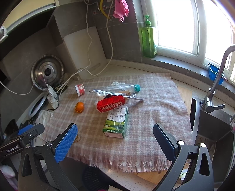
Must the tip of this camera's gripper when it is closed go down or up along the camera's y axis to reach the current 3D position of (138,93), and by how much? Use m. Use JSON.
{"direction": "up", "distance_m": 0.055}

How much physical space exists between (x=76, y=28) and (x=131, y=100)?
0.589 meters

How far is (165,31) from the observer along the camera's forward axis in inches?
15.64

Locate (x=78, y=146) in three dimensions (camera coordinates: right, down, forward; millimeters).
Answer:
(-140, 183, 283)

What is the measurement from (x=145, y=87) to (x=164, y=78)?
13.7 centimetres

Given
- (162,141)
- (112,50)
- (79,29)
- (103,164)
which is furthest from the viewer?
(112,50)

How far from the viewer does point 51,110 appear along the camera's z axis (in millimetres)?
467

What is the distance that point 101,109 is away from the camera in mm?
258

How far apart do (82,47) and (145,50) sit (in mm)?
419

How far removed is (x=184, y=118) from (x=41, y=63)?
3.089ft

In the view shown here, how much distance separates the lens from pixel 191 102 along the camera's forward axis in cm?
30.3

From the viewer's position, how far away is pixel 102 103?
263mm

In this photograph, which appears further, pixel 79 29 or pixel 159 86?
pixel 79 29

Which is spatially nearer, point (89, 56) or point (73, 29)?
point (73, 29)

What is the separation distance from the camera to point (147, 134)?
0.259 m

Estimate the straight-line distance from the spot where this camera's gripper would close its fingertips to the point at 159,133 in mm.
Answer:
63

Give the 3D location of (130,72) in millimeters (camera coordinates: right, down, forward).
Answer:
(95, -169, 582)

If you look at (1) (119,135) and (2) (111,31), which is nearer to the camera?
(1) (119,135)

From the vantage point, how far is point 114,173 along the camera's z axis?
0.682ft

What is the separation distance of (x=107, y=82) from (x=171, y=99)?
362mm

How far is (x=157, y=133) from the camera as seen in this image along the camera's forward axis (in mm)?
94

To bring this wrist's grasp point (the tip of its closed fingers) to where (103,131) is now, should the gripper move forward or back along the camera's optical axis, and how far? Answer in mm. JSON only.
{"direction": "forward", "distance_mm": 129}

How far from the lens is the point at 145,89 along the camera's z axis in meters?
0.410

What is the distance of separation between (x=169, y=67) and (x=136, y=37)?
0.266 m

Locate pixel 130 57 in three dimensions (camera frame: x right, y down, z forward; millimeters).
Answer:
(103, -279, 581)

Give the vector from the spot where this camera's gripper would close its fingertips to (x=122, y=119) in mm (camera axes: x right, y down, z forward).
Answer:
(20, 31, 151)

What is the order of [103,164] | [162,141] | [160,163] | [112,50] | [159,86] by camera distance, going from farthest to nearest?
[112,50] > [159,86] > [103,164] > [160,163] > [162,141]
